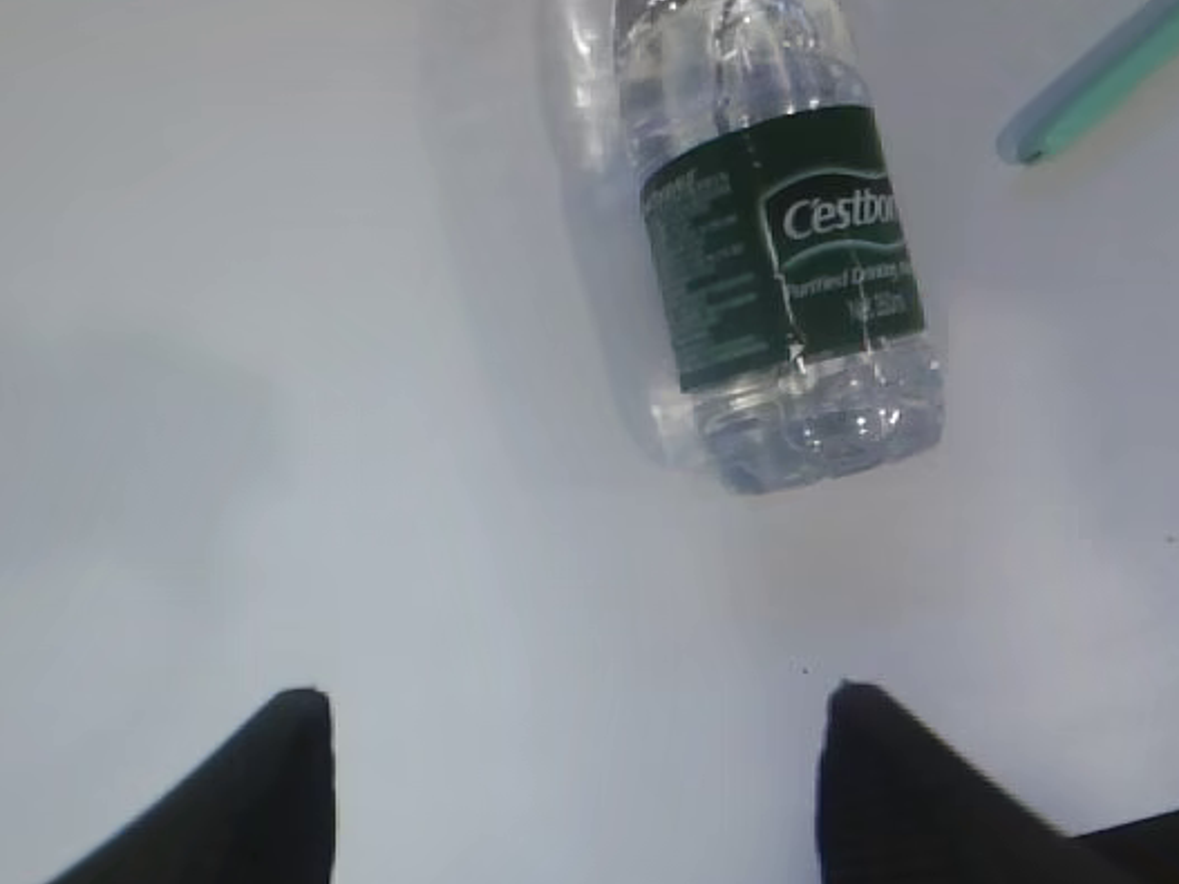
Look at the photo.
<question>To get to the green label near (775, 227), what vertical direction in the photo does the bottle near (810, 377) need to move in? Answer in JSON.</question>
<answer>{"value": "up"}</answer>
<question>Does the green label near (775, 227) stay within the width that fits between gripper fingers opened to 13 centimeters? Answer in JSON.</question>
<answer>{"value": true}</answer>
